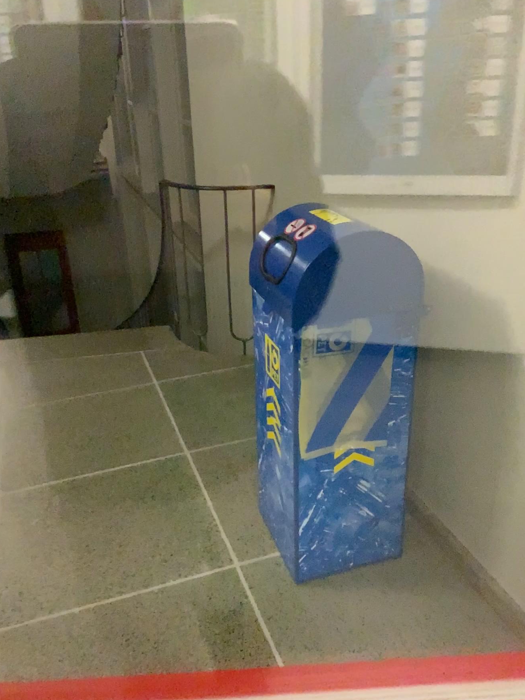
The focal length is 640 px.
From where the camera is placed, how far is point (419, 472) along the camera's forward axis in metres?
2.15

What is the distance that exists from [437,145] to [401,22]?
40 cm

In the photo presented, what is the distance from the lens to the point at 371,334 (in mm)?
1704

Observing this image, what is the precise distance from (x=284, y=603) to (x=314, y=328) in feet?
2.75

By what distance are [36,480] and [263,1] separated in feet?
7.57

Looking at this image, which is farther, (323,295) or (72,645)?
(72,645)

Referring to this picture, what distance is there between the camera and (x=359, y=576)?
2.00m

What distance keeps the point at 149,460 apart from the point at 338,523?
3.51 ft

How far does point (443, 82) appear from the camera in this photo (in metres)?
1.72

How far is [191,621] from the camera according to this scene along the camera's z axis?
1.77 meters

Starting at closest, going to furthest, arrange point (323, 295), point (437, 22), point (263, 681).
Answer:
1. point (263, 681)
2. point (323, 295)
3. point (437, 22)

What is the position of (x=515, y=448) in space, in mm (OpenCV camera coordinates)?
(664, 258, 1689)

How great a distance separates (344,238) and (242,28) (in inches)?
81.2

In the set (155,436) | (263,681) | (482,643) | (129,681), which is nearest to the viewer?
(263,681)

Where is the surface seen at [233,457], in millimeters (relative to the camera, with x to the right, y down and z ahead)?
(-44, 163, 973)

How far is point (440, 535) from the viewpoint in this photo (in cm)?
213

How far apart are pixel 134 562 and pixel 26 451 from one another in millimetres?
1154

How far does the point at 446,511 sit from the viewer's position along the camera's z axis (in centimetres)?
209

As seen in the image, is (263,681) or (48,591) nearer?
(263,681)

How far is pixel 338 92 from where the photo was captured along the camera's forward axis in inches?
90.1

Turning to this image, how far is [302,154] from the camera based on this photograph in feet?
2.78

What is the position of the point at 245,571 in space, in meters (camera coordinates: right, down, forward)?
(-0.05, 0.64, 1.86)
